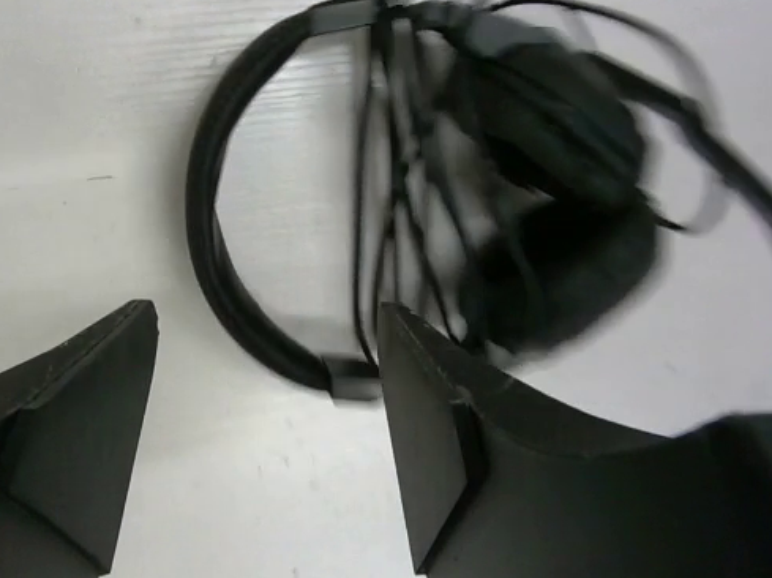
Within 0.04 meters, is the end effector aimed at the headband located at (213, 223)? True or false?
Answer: False.
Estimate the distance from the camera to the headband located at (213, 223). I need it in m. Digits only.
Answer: 0.245
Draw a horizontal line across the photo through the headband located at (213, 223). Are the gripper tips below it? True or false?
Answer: True.
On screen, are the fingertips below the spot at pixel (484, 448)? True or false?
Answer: False.
